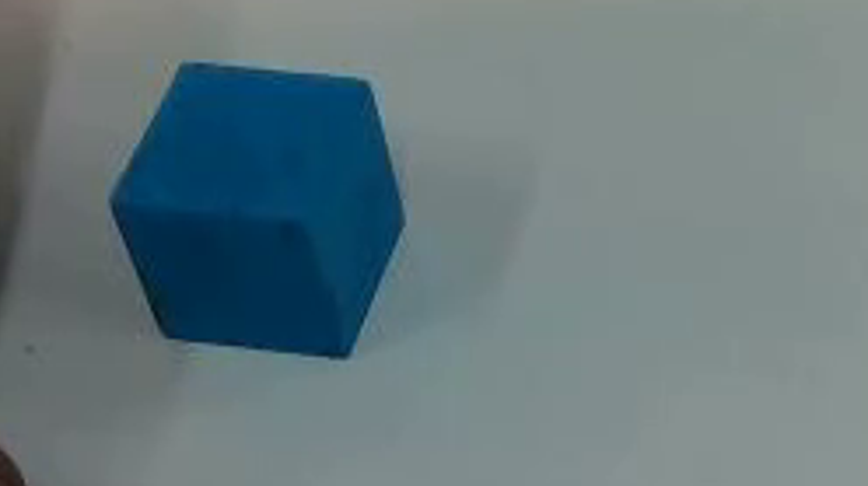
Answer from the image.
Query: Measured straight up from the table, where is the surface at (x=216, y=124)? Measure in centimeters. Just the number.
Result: 4.8
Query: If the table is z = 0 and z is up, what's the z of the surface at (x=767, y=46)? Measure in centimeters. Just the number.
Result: 0.0
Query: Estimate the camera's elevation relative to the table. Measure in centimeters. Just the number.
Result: 38.6
